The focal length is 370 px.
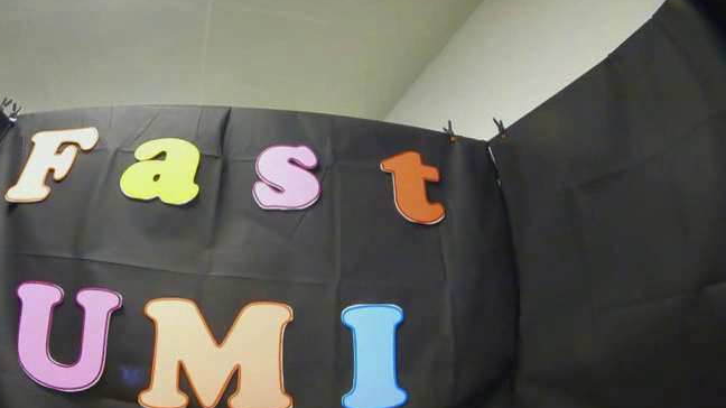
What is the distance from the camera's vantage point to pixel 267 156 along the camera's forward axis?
1.059 meters

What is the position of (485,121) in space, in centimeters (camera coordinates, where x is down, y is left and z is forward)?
(-46.9, -61.4, 170.1)

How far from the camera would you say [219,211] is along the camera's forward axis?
911 mm

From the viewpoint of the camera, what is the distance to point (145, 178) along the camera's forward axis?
89.7 cm

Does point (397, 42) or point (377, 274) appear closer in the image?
point (377, 274)

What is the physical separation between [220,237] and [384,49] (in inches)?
75.68

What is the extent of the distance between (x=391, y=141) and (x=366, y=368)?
806mm

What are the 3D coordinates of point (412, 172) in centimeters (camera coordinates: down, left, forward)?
(-12.0, -16.4, 118.9)

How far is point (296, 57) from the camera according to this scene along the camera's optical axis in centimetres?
218.5

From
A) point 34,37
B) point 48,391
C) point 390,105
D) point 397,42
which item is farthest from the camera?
point 390,105

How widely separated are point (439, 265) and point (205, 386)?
709 millimetres

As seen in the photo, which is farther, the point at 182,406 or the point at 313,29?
the point at 313,29

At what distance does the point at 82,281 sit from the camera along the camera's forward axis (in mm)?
682

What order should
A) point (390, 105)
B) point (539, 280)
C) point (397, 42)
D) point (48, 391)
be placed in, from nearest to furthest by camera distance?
point (48, 391) < point (539, 280) < point (397, 42) < point (390, 105)

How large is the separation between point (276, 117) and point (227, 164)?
0.276 meters

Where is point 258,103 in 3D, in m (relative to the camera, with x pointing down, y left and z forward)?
(-0.832, 0.677, 2.487)

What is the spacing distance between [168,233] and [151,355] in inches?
13.93

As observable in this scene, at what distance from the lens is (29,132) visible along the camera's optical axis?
2.889 ft

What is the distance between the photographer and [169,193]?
896 mm

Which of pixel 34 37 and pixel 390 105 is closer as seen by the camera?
pixel 34 37

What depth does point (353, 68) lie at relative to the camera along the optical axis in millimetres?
2362

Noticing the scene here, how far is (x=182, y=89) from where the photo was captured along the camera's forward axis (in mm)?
2155

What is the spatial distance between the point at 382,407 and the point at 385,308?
0.275 metres
